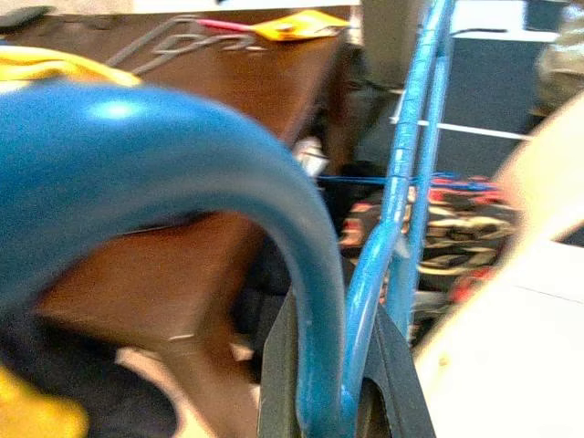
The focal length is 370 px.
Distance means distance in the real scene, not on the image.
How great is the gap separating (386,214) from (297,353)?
5.6 centimetres

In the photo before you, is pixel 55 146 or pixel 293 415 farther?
pixel 293 415

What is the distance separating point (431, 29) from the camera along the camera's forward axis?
15.5 cm

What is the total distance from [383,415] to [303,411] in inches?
0.57

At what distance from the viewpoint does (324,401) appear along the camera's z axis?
6.3 cm

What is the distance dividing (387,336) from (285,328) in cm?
2.2

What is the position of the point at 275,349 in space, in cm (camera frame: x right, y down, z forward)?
(-0.3, 2.7, 7.3)

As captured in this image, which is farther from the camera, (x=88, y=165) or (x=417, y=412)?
(x=417, y=412)

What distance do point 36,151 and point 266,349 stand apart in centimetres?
5.4

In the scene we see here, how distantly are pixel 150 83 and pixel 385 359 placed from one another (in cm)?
52.6

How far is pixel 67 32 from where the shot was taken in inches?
31.39

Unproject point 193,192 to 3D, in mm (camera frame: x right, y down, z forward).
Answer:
(-13, -3, 49)

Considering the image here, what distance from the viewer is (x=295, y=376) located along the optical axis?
0.216ft

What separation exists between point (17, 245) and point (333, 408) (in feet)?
0.176

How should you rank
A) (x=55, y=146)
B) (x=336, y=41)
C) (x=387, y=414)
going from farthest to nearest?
(x=336, y=41), (x=387, y=414), (x=55, y=146)

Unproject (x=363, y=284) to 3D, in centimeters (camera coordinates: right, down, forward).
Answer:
(1.5, 1.5, 7.9)

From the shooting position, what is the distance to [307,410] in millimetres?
64

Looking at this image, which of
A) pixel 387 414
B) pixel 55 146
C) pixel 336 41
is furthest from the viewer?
pixel 336 41

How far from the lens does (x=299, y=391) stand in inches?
2.52

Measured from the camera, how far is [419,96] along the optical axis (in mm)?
139

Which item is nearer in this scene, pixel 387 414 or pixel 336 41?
pixel 387 414

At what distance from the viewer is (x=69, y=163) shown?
0.043m

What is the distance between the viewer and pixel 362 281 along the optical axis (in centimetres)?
8.0
